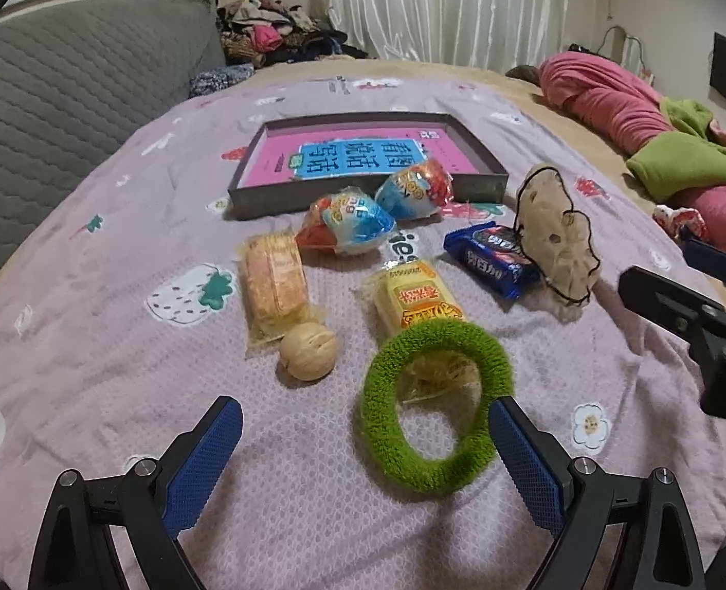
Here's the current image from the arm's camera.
[request] In this image, is the pink patterned bedspread near (115, 369) over 0.075 m away from the camera?
[reply] Yep.
[request] Find the distance between the spot at (553, 191) and the camera. (in metres)
[reply] 0.20 m from the camera.
[request] quick q: the spot at (563, 416) under 0.09 m from the cam?
[reply] Nope.
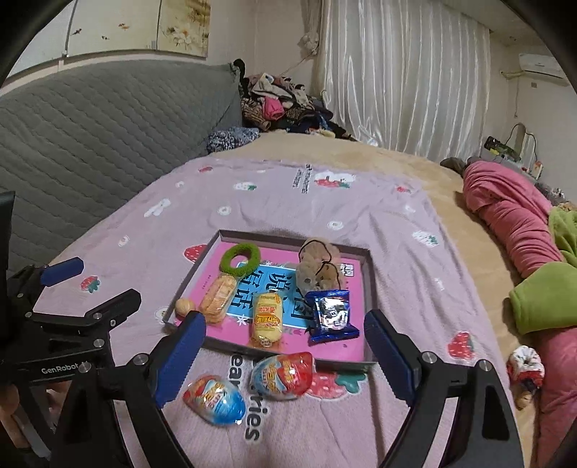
[request] In this image, is the shallow box tray near (370, 281) over 0.54 m away from the camera?
[reply] Nope.
[request] Find the distance between the spot at (128, 132) and the camera. (in metres)
[reply] 0.59 m from the camera.
[request] quick q: the brown plush near (319, 268) under 0.7 m from the cam?
[reply] Yep.
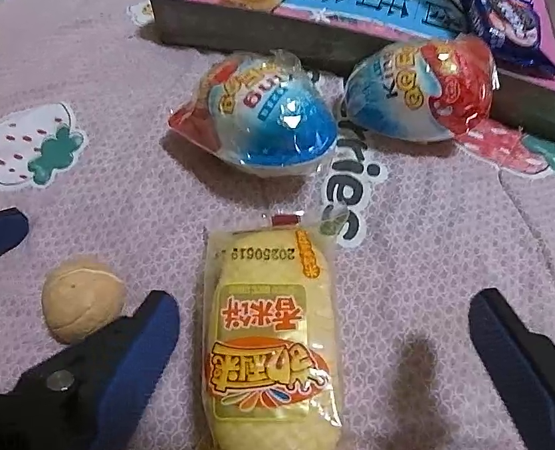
[request] In this image, is the spot at (413, 168) over 0.1 m away from the camera?
[reply] Yep.
[request] Find the distance between the blue cookie pack near (504, 18) and the camera. (in metres)
[reply] 0.22 m from the camera.
[request] quick q: the yellow snack packet near (270, 356) under 0.2 m from the cam?
[reply] Yep.
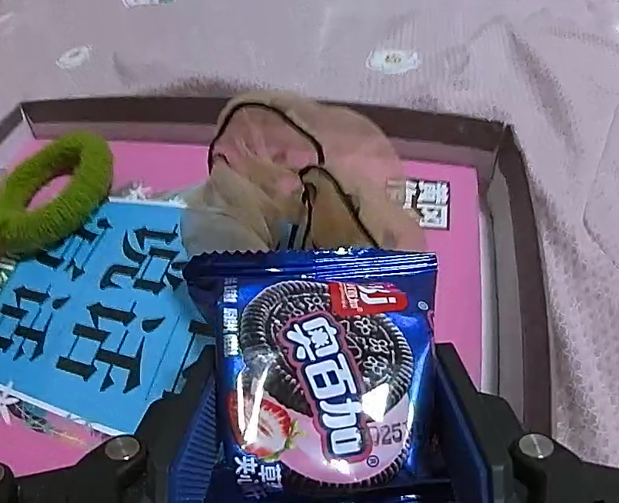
[request] In this image, is the spot at (17, 385) over 0.3 m away from the camera?
[reply] Nope.
[request] Find the distance between the spot at (46, 138) and the camera. (in metres)
[reply] 0.28 m from the camera.
[request] quick q: the blue cookie packet near (321, 381) under 0.06 m from the cam?
[reply] Nope.
